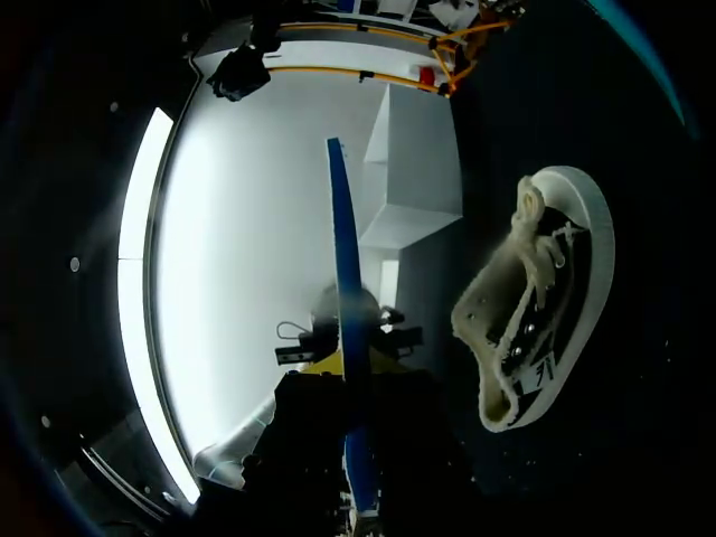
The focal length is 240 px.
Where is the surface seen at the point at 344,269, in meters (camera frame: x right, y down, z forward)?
(-0.006, 0.001, 0.097)

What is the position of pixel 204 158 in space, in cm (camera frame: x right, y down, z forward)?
(-116.4, -80.7, 135.6)

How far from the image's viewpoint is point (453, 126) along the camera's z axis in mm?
394

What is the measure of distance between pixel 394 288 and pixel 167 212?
169.3cm

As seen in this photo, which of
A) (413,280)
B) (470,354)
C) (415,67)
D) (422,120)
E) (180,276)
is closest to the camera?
(470,354)

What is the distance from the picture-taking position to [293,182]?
1461 millimetres

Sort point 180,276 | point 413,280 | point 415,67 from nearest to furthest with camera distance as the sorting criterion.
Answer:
point 413,280 < point 180,276 < point 415,67

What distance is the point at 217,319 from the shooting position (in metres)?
1.37

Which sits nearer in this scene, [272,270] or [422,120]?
[422,120]

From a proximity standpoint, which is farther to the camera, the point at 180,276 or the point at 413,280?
the point at 180,276

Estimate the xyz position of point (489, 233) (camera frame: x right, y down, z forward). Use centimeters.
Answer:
(18.7, -4.7, 30.2)

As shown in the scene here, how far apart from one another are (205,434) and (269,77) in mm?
2693

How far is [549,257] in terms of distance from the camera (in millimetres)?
125

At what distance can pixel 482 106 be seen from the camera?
0.948 feet

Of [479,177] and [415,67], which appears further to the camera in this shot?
[415,67]

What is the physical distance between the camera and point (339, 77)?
1534 mm

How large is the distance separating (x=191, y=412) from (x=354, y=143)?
250.0 cm

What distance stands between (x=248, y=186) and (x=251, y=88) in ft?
2.18

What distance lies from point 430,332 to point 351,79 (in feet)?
6.69

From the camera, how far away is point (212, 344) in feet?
4.45

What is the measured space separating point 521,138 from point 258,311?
154.0 cm

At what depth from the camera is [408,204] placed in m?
0.36

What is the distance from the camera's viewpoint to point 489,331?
0.19m
